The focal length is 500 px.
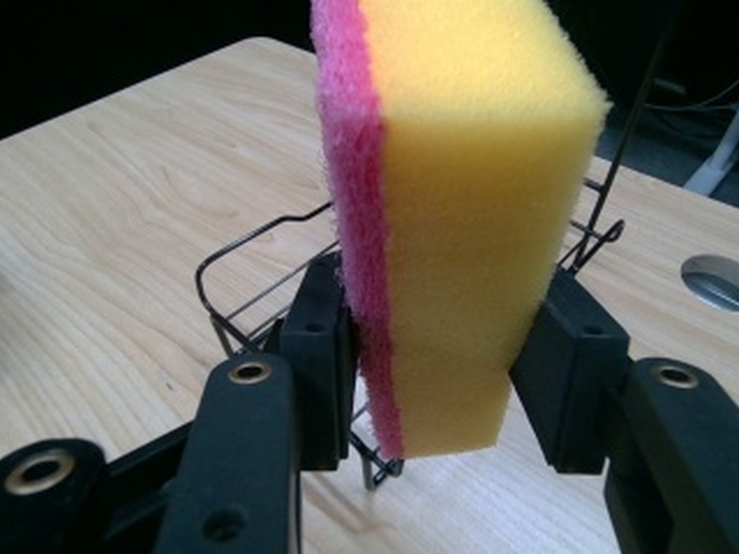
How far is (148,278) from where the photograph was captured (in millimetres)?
336

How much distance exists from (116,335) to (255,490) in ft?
0.949

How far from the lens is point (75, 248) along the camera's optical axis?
1.180 ft

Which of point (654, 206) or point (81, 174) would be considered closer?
point (654, 206)

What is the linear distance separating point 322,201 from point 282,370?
1.054 ft

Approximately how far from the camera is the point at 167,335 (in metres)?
0.302

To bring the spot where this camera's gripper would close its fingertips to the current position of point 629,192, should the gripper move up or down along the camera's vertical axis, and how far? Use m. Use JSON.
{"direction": "up", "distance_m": 0.071}

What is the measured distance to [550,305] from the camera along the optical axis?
3.09 inches

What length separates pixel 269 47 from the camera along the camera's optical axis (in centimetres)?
58.5

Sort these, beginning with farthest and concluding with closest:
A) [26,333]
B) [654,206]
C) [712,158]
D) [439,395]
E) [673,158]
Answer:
[673,158], [712,158], [654,206], [26,333], [439,395]

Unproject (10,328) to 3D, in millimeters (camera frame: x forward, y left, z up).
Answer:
(312, 217, -31)

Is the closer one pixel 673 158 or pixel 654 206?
pixel 654 206

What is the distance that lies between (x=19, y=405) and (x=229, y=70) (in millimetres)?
398

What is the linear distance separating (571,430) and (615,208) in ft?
1.096

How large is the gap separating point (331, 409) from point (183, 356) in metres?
0.238

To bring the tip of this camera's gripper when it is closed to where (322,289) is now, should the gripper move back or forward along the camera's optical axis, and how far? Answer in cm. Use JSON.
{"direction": "back", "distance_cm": 2.4}

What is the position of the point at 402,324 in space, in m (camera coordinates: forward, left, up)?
(0.071, -0.005, -0.007)

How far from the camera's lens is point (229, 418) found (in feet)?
0.201

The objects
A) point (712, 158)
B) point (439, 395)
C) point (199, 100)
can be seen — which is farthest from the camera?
point (712, 158)

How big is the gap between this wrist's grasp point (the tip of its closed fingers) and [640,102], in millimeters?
198

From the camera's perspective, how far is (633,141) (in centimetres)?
159.4

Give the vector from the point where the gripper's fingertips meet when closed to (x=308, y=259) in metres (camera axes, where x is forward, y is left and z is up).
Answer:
(0.229, 0.055, 0.018)

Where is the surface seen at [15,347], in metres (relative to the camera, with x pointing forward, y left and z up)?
(0.303, 0.208, -0.041)

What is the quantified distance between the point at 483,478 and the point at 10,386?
25.9cm

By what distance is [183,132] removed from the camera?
461 millimetres

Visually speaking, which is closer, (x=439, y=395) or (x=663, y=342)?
(x=439, y=395)

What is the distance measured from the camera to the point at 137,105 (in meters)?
0.500
